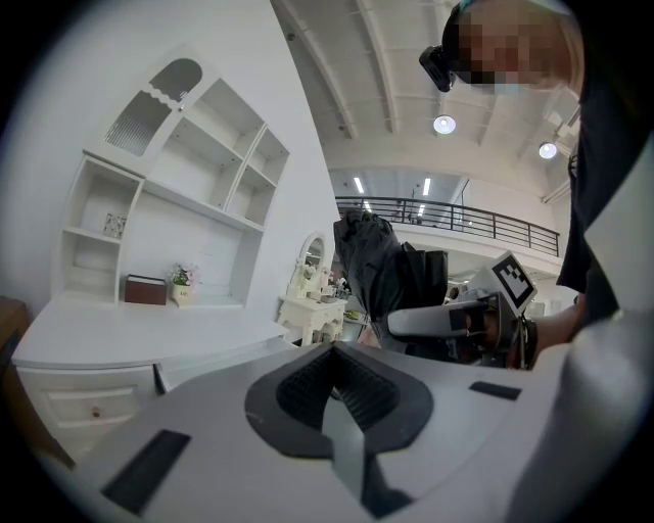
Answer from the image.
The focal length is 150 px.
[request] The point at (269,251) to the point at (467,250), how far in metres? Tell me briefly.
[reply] ~4.52 metres
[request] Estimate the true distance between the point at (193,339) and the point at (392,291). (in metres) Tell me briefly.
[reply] Straight line: 0.64 metres.
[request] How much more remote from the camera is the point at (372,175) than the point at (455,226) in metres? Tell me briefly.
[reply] Close to 1.78 metres.
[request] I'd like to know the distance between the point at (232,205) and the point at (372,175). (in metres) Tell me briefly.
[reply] Just about 5.93 metres.
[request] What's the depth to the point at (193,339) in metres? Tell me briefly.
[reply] Somewhere near 0.41 metres.
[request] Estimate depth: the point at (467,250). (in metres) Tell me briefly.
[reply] Looks like 3.18 metres.
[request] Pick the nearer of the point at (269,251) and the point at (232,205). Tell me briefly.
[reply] That would be the point at (232,205).
